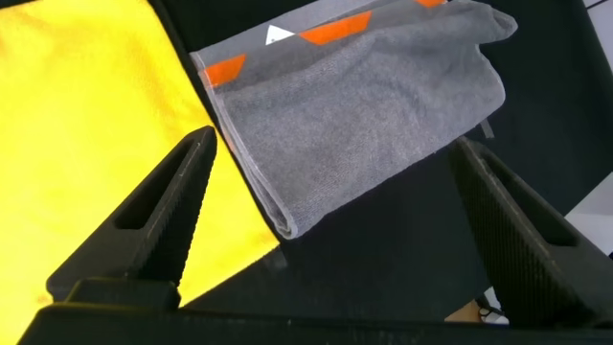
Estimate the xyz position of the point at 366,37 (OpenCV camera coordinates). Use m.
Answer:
(0.071, -0.144, 0.332)

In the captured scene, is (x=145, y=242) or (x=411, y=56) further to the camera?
(x=411, y=56)

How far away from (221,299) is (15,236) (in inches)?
6.44

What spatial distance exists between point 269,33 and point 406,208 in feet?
0.77

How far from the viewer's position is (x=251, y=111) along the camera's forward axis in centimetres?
28.7

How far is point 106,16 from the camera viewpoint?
0.829ft

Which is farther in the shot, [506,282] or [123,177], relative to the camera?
[123,177]

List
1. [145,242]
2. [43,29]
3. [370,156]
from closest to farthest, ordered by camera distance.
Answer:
[145,242]
[43,29]
[370,156]

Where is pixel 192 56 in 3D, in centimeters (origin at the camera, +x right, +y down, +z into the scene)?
(-9.6, -10.2, 27.4)

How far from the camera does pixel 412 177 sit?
35.2 cm

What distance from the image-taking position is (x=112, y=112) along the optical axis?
0.25m

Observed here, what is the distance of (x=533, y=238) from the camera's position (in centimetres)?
7.9

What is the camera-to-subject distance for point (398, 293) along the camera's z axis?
0.34m

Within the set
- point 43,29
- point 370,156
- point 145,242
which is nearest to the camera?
point 145,242

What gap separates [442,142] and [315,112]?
6.31 inches

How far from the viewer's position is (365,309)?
1.051 ft

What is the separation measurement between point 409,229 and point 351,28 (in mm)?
229

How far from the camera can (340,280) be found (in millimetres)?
314

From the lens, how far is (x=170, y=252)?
86 mm

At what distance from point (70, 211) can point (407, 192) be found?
320 millimetres

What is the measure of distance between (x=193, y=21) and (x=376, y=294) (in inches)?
12.80

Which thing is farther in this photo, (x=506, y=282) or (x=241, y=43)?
(x=241, y=43)

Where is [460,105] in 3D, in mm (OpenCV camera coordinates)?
(193, -79, 372)
